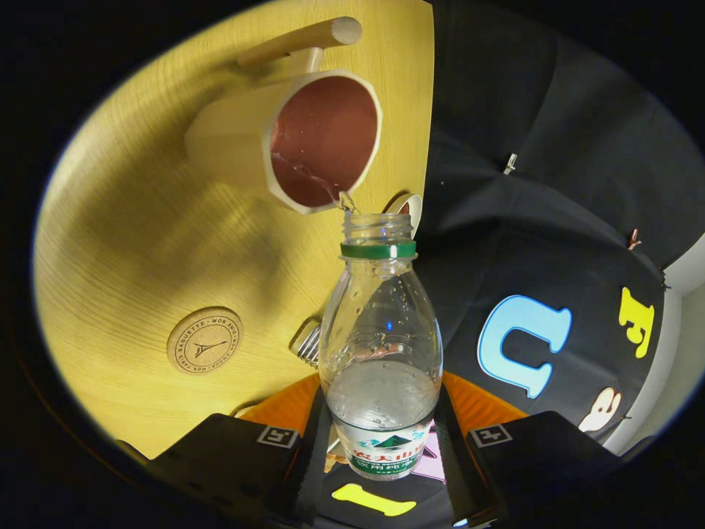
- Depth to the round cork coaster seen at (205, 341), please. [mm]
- Approximately 220 millimetres.
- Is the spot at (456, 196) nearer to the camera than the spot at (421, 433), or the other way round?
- The spot at (421, 433).
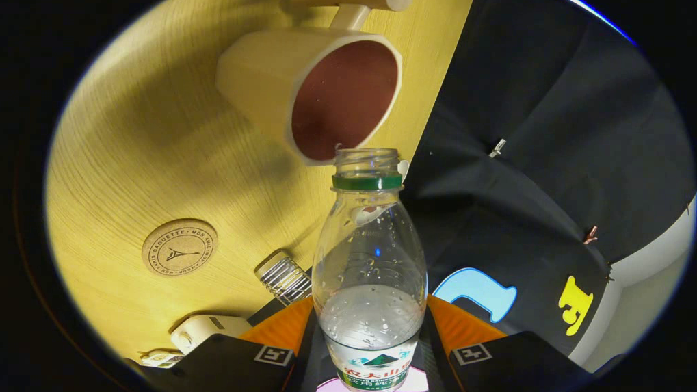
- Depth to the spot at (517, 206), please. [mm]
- Approximately 753 millimetres.
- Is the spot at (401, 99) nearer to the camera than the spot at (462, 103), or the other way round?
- The spot at (401, 99).
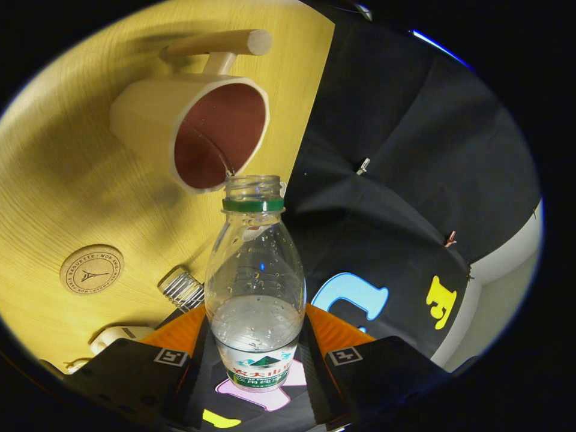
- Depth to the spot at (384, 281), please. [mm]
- Approximately 684 millimetres.
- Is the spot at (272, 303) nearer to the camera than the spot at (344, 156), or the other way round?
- The spot at (272, 303).
